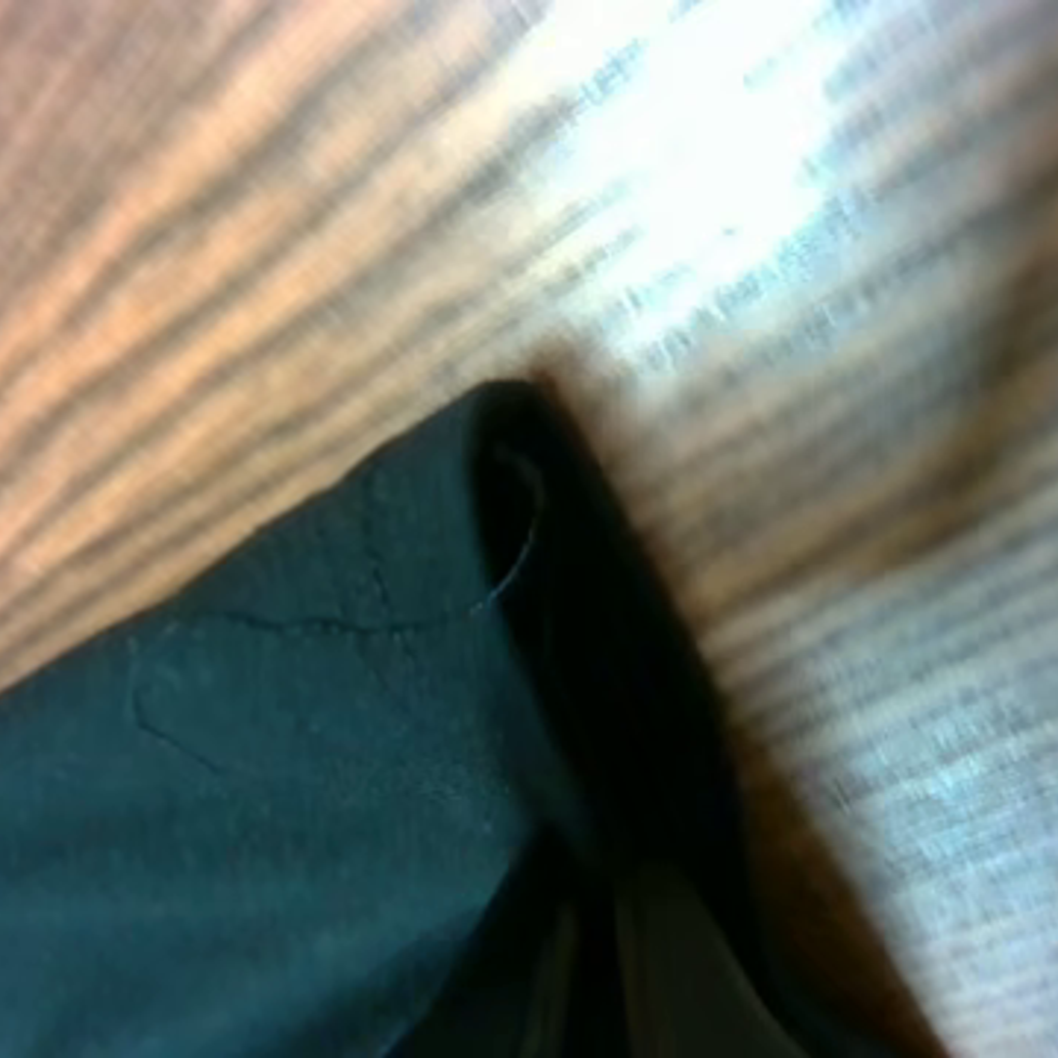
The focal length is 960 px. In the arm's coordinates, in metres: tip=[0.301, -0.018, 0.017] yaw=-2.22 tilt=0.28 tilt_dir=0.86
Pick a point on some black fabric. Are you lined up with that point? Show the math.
Black fabric: pixel (180, 865)
Going straight down, the gripper lands at: (652, 727)
Gap right in the picture ≈ -0.077 m
Gap up in the picture ≈ -0.044 m
Picture right, in the arm's axes = (cos(yaw), sin(yaw)) = (cos(-2.22), sin(-2.22)) = (-0.605, -0.797)
Picture up, in the arm's axes = (-sin(yaw), cos(yaw)) = (0.797, -0.605)
Move = gap right × picture right + gap up × picture up = -0.077 × (-0.605, -0.797) + (-0.044) × (0.797, -0.605) = (0.012, 0.088) m
Goal = tip + move = (0.301, -0.018) + (0.012, 0.088) = (0.313, 0.070) m
Length of the move = √(0.012² + 0.088²) = 0.089 m
Lined up (within 0.02 m)? 0.089 ≥ 0.02, so no
